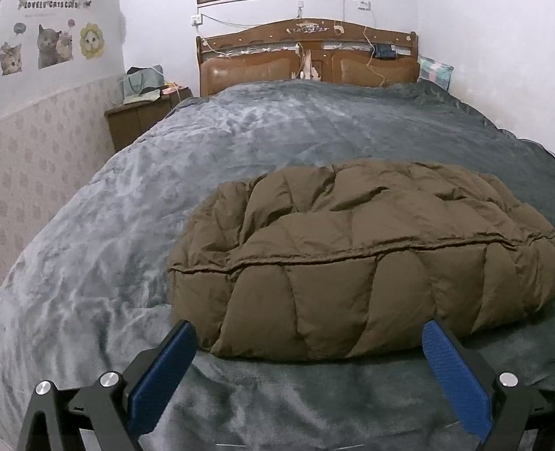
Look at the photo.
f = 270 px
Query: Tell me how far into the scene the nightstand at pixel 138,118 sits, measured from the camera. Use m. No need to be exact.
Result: Approximately 1.74m
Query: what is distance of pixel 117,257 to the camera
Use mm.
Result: Approximately 365mm
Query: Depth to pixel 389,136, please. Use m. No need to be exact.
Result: Approximately 0.86m
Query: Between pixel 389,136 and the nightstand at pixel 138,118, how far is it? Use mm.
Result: Approximately 1732mm
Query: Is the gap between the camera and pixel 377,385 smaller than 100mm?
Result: No
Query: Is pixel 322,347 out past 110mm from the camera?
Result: Yes
